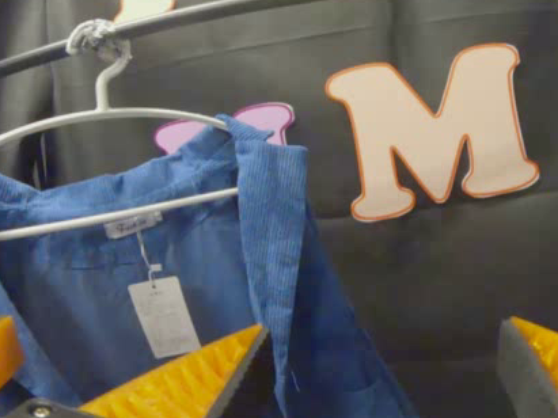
how far away is the spot at 421,249 from the camera in this shot
Use metres. Number only.
Answer:
0.739
how far away is the spot at 164,105 from the camera in this shot
Use metres. Number only.
Answer:
0.837
how far away is the spot at 293,300 from the camera in this shot
Use metres. Number only.
Answer:
0.406
how far away is the spot at 120,144 from the camera in this shot
Use metres. Number only.
Answer:
0.881
